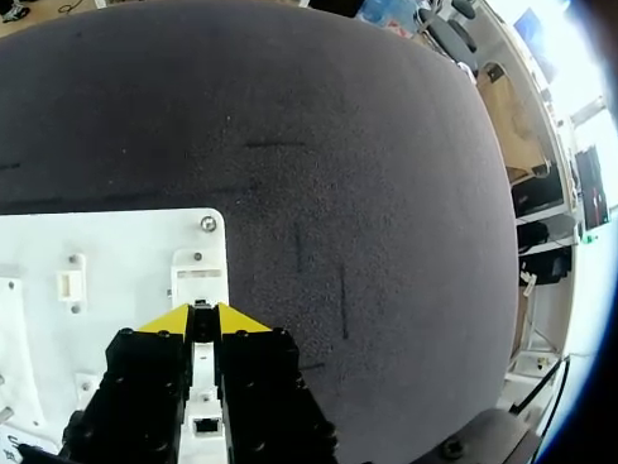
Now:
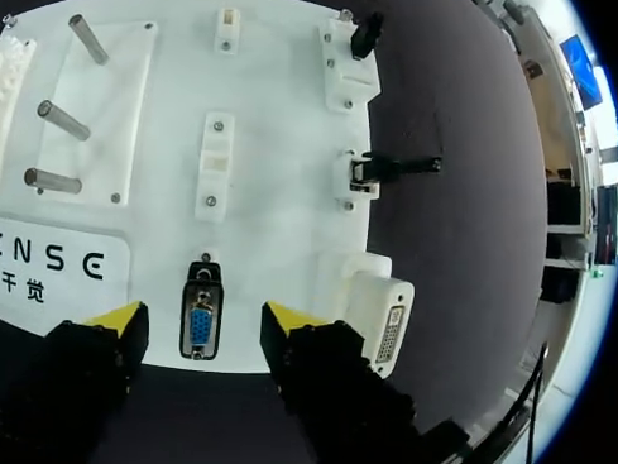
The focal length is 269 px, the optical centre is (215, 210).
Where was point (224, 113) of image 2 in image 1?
[87, 374]
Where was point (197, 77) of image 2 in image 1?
[61, 341]
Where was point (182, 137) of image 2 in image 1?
[64, 389]
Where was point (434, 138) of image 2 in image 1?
[330, 331]
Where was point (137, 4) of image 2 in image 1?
[2, 242]
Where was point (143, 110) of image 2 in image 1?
[32, 365]
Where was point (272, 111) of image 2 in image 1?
hidden
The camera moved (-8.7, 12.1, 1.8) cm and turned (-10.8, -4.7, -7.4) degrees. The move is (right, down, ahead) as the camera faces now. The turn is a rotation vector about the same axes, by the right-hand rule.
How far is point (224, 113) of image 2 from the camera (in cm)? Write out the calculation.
In image 1: (87, 374)
Lens distortion: too large to triangulate
Depth by eye ≈ 14.0 cm
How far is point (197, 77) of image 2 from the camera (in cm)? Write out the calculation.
In image 1: (61, 341)
Lens distortion: too large to triangulate
Depth by eye ≈ 14.2 cm
